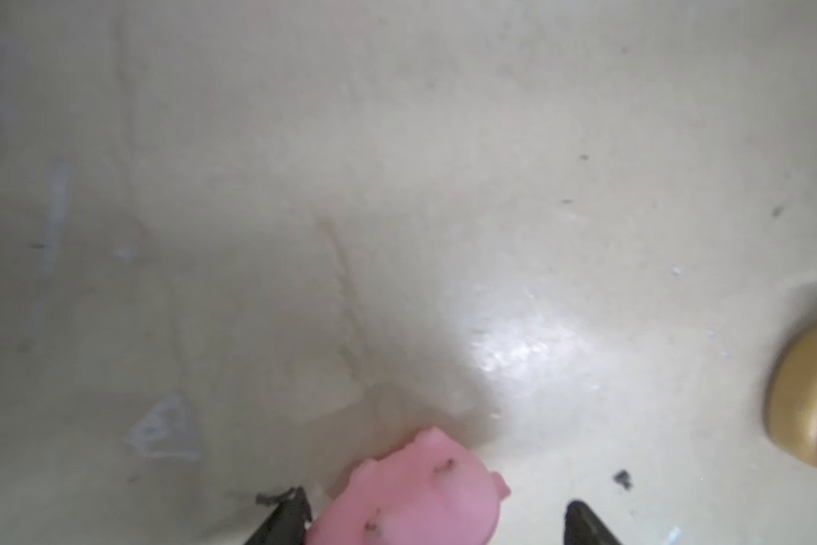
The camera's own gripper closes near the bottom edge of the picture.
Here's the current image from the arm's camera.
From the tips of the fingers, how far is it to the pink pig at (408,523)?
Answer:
12 millimetres
